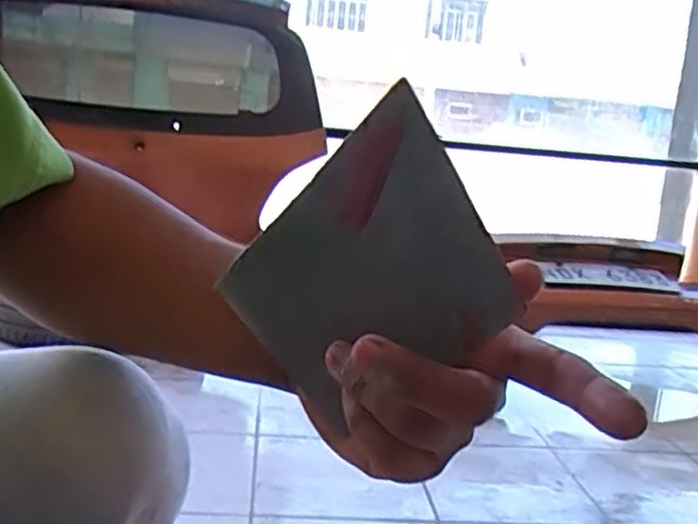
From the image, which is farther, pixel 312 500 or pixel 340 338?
pixel 312 500

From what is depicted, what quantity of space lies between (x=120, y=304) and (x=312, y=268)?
137mm

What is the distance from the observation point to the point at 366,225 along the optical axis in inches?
11.58

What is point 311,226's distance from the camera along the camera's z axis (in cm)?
31.0

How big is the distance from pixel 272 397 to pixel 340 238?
4.420 ft

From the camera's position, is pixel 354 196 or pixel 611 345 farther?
pixel 611 345

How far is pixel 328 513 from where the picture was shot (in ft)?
3.857

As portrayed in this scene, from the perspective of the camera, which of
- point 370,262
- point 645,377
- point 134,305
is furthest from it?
point 645,377

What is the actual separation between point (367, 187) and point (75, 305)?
7.88 inches

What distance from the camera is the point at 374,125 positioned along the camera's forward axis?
284 millimetres

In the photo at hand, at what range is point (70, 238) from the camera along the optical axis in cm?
38.4

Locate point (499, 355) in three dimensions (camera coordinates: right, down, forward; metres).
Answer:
(0.061, 0.038, 0.289)

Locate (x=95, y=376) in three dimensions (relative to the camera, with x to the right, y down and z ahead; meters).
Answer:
(-0.145, 0.066, 0.407)

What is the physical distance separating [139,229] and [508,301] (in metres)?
0.213

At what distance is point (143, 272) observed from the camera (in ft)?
1.260

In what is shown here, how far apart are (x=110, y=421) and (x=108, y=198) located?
4.79 inches

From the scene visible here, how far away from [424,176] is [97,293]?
0.210 metres

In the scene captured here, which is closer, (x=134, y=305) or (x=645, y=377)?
(x=134, y=305)

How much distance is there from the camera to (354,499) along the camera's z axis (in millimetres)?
1212

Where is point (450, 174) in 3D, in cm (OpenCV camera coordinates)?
(3.8, -3.3, 26.9)

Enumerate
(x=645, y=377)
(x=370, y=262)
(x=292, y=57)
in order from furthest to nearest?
1. (x=292, y=57)
2. (x=645, y=377)
3. (x=370, y=262)

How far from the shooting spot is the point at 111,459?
0.365 metres

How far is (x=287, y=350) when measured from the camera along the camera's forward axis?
0.333 meters
